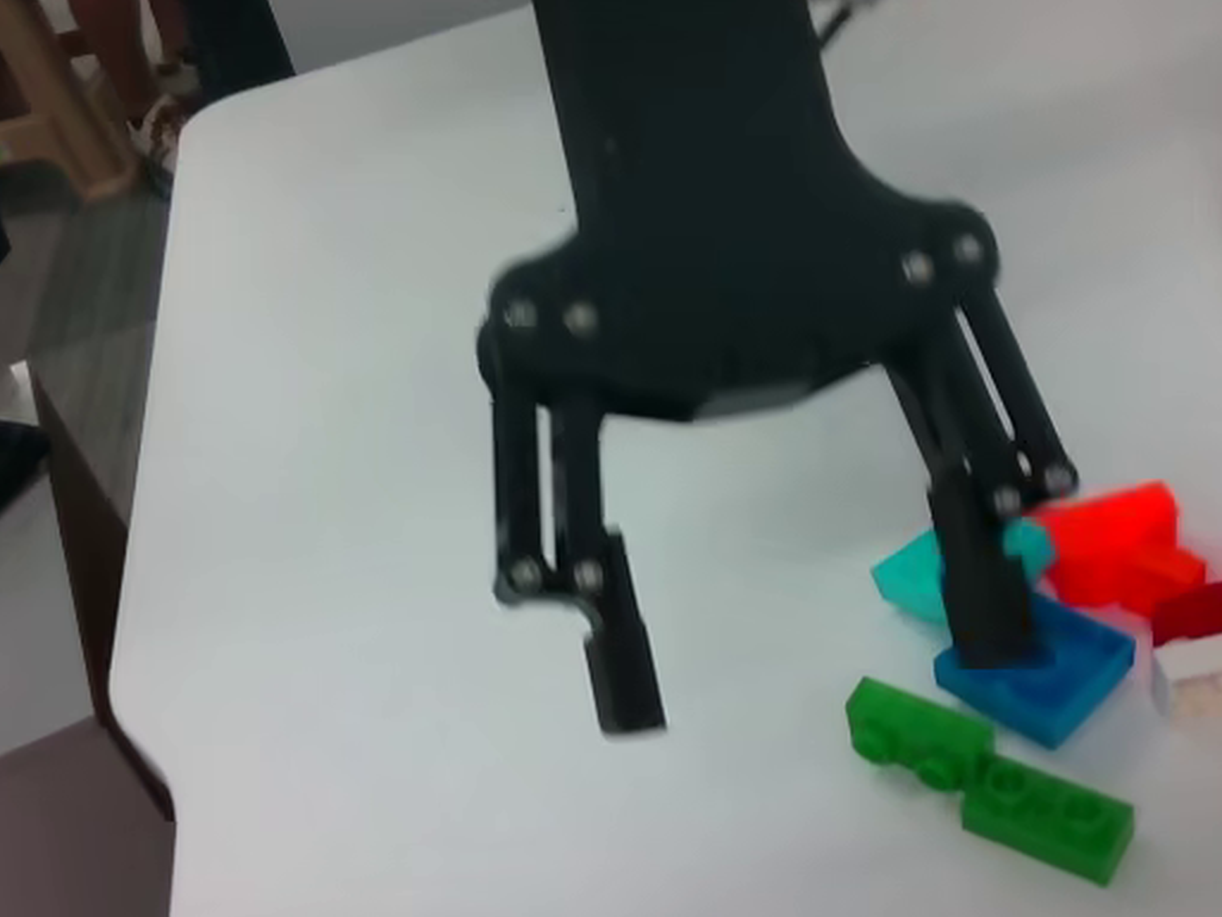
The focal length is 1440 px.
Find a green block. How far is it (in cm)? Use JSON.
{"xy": [1075, 830], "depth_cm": 29.6}
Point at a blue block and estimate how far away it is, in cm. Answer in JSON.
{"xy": [1049, 694], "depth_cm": 32.6}
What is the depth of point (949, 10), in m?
0.59
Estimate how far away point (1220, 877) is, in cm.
29.5
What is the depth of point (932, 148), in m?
0.52
